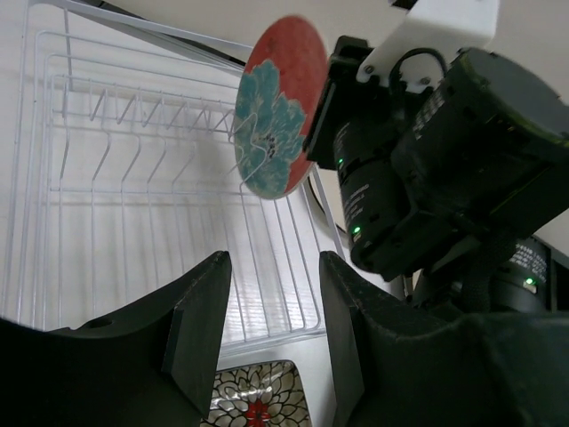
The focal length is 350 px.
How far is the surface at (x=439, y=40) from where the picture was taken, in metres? Approx. 0.186 metres.
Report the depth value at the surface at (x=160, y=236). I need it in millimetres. Approx. 416 millimetres.
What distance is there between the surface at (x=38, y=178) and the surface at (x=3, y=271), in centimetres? Approx. 10.9 centimetres.
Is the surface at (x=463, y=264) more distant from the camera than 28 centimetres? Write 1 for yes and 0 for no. 0
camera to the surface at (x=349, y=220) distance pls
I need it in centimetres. Approx. 19.5 centimetres.
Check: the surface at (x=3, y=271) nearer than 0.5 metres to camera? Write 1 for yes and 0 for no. 1
